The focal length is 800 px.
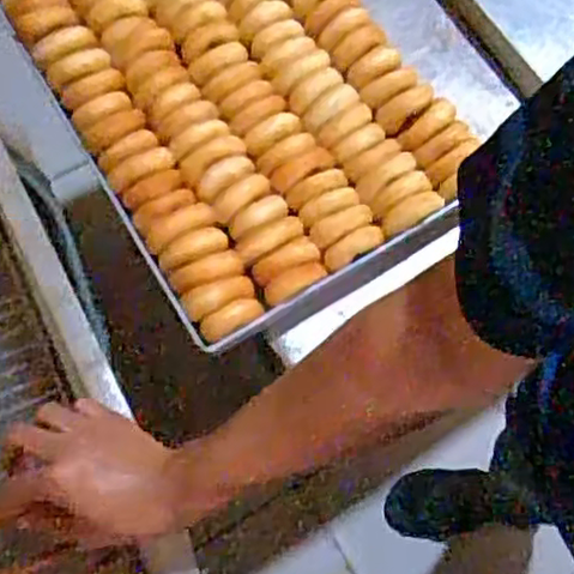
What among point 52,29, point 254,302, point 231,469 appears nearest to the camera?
point 231,469

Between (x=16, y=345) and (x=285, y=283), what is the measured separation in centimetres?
28.5

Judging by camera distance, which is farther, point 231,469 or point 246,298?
point 246,298

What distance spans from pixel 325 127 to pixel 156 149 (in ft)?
0.595

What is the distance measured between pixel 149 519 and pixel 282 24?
544 mm

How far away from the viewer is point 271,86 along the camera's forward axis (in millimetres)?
868

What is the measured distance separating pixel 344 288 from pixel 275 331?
85 millimetres

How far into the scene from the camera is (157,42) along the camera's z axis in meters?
0.885

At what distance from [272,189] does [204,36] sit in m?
0.201

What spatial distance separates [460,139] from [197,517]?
457 mm

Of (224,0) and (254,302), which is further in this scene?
(224,0)

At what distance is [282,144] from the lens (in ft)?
2.772

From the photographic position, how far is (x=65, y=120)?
0.859 meters

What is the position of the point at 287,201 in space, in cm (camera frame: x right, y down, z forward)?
(0.0, -8.9, 82.9)

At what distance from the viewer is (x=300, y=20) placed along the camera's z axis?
2.923 ft

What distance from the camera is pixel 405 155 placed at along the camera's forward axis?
83.0cm

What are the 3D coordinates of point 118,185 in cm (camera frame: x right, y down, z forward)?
(-17.5, -10.6, 83.7)

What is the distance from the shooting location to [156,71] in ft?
2.879

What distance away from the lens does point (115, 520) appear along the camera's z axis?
0.645 m

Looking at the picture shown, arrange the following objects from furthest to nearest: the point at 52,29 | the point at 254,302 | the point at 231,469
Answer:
the point at 52,29 → the point at 254,302 → the point at 231,469

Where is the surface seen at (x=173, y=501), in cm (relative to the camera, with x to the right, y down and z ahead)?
(-8.9, 16.8, 64.7)

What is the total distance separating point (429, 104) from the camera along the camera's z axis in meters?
0.849
